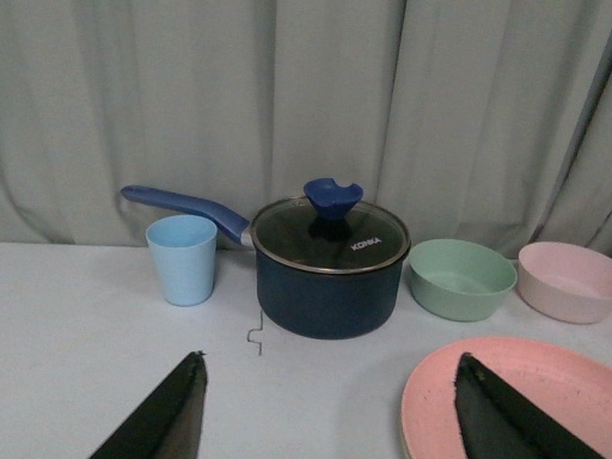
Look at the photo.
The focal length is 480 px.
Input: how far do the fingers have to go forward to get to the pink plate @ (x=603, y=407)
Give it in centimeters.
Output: Around 21.3cm.
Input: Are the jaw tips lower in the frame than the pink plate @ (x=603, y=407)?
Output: No.
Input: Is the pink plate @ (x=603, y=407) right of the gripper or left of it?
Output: Right.
